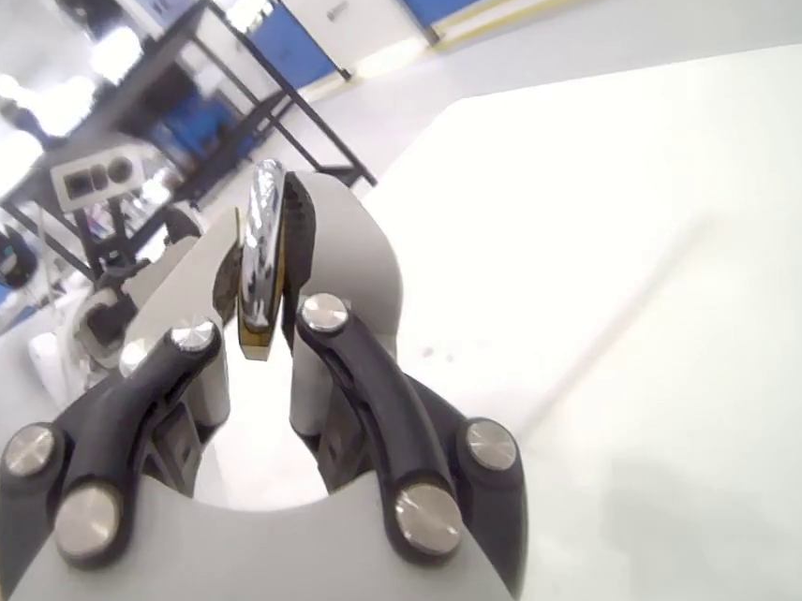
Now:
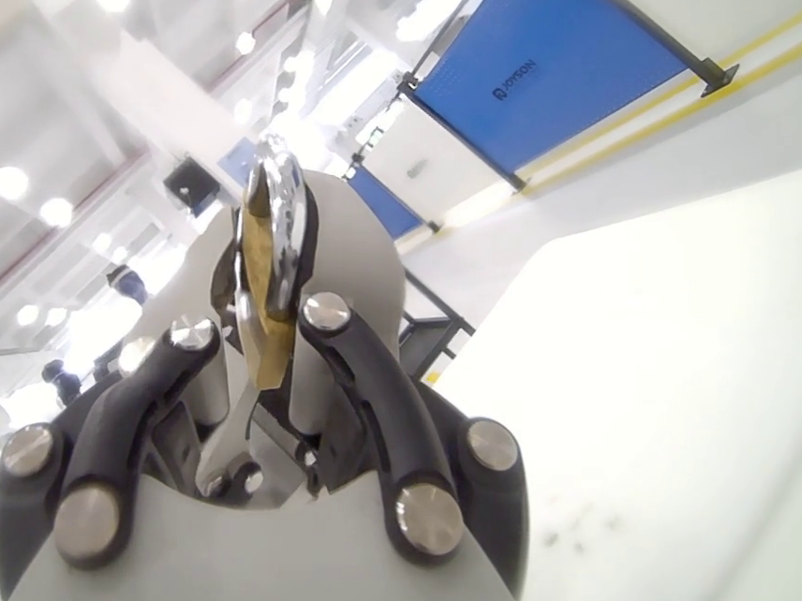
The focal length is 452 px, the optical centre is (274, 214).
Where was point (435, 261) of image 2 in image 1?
[344, 110]
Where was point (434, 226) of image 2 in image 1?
[346, 74]
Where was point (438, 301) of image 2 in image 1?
[344, 149]
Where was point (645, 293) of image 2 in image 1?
[535, 155]
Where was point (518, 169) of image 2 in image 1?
[436, 22]
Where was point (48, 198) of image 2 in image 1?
out of view
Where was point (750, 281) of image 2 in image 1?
[626, 153]
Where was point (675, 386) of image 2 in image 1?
[545, 235]
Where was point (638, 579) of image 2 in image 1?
[493, 378]
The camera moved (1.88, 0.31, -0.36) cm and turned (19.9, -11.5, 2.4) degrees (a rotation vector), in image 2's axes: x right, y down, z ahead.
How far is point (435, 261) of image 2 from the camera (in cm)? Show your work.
In image 1: (344, 110)
Lens distortion: small
Corrected for the turn = (344, 110) rotated by (-19.9, 11.5, -2.4) degrees = (438, 263)
Parallax in x = 438 − 435 = 3 px, too small to triangulate
Depth ≈ 348.4 cm
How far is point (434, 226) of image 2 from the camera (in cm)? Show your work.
In image 1: (346, 74)
Lens distortion: small
Corrected for the turn = (346, 74) rotated by (-19.9, 11.5, -2.4) degrees = (436, 228)
Parallax in x = 436 − 434 = 2 px, too small to triangulate
Depth ≈ 379.8 cm
